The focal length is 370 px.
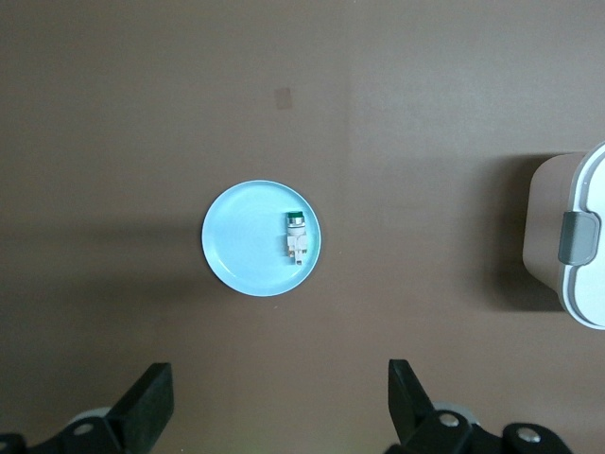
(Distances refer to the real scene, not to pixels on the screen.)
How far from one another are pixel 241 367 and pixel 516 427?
22.76 inches

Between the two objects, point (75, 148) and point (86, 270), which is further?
point (86, 270)

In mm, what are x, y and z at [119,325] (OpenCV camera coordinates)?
(-312, 159, 612)

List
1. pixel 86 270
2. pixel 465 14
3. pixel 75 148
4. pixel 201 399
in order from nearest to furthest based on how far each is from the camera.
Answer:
pixel 465 14 < pixel 75 148 < pixel 86 270 < pixel 201 399

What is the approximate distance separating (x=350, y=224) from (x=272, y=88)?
9.29 inches

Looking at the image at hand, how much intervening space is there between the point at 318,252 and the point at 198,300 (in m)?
0.21

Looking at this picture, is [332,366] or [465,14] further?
[332,366]

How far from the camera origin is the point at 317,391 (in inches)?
24.88

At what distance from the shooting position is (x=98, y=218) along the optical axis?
57.8cm

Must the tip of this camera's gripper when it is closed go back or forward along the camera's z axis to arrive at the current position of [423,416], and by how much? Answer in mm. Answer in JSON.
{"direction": "back", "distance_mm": 52}

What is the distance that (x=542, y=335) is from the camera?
61.0cm

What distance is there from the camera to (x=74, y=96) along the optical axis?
544 millimetres

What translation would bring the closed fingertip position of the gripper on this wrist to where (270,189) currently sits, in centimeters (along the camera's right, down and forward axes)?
(-4.3, -12.6, 39.9)

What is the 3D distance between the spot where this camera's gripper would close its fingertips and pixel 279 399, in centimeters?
52.6

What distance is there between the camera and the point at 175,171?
56.3 cm

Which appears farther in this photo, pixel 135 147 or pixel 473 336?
pixel 473 336

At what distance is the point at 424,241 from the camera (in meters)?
0.58

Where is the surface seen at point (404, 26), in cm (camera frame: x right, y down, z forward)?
(14.2, -29.3, 52.3)

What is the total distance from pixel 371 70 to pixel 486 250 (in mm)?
332

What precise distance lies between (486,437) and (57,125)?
658mm

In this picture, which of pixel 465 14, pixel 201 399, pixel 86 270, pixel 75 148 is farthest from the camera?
pixel 201 399

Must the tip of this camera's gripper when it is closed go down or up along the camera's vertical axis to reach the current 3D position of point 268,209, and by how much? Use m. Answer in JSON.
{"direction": "up", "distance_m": 0.096}

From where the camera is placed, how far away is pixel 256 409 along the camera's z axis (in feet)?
2.10

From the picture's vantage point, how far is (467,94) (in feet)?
1.77

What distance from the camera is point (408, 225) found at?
0.58 m

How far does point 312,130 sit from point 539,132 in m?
0.34

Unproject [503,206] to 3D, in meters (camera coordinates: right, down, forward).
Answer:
(0.309, -0.038, 0.570)
